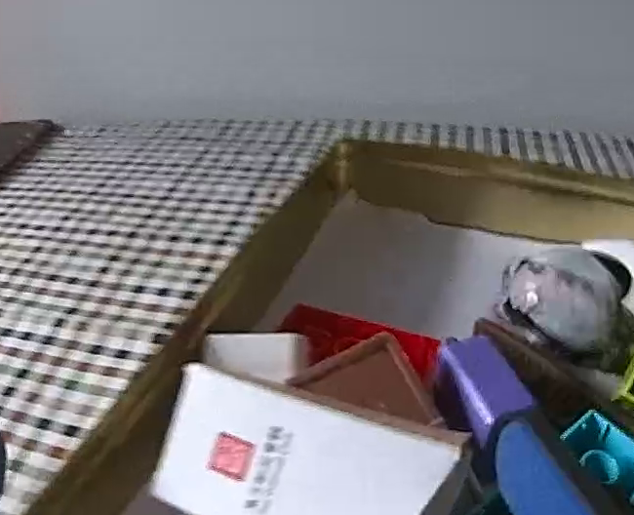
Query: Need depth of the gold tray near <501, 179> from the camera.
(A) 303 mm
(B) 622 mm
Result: A
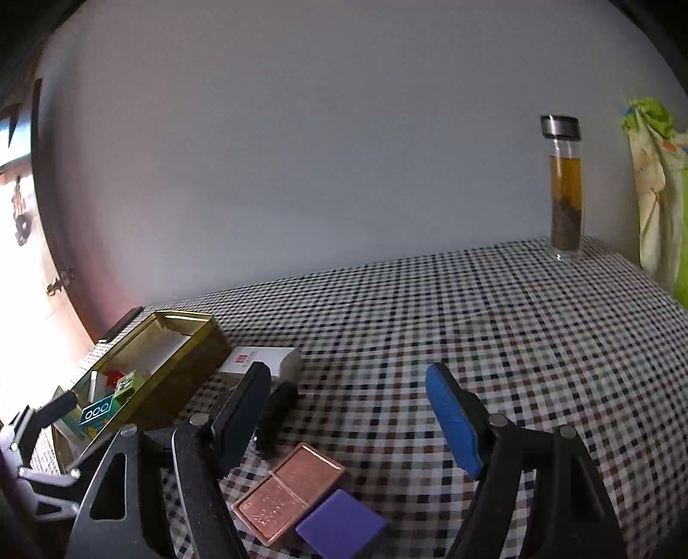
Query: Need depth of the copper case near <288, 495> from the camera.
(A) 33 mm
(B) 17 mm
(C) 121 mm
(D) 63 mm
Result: C
